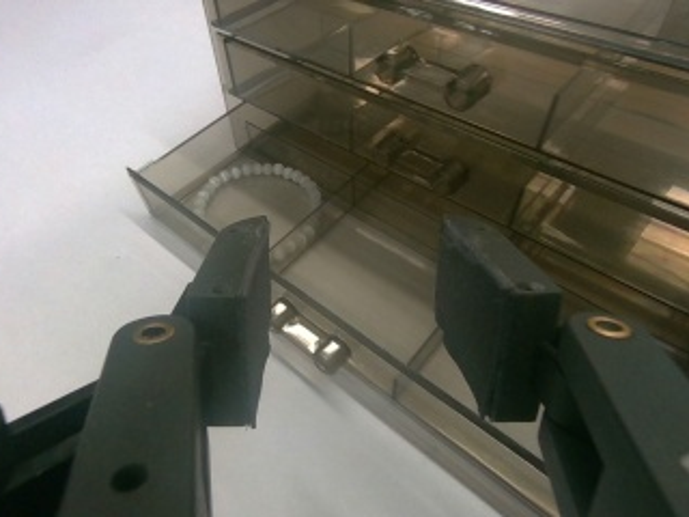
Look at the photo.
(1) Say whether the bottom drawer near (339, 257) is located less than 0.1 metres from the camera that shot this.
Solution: No.
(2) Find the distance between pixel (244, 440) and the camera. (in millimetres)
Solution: The estimated depth of pixel (244, 440) from the camera is 159 millimetres.
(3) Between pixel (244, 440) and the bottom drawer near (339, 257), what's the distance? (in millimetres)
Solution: The distance of pixel (244, 440) from the bottom drawer near (339, 257) is about 87 millimetres.
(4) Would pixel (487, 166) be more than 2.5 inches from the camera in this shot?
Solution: Yes.
